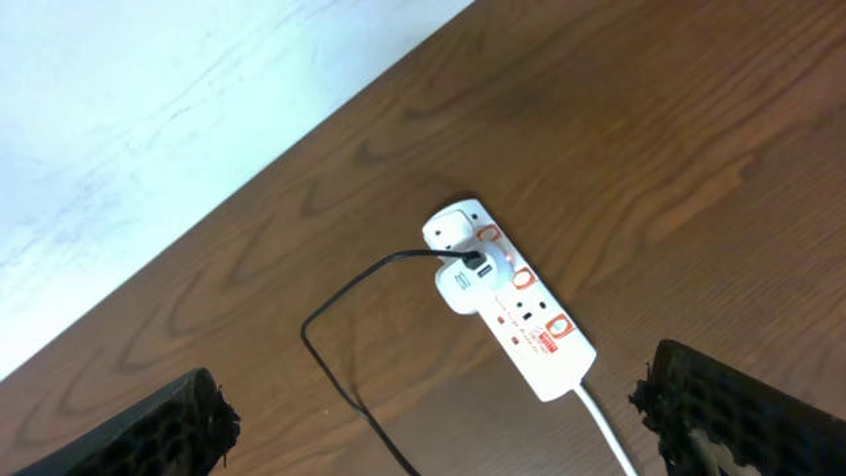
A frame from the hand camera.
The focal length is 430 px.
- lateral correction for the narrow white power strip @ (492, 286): right
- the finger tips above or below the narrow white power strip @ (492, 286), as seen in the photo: below
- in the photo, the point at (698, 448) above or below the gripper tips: below
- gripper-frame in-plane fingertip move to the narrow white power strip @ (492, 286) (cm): right by 6.5, then down by 13.4
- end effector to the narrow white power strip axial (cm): 26.7
